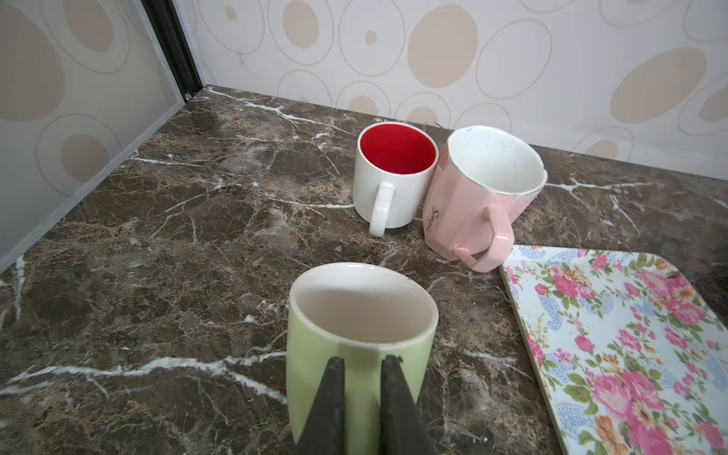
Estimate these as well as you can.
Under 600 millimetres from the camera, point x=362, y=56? Yes.
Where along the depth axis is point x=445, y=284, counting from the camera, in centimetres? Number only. 26.6
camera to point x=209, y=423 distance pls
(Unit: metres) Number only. 0.182
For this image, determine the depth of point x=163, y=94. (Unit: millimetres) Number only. 444
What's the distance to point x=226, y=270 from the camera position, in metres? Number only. 0.251
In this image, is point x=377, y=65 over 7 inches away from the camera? Yes.
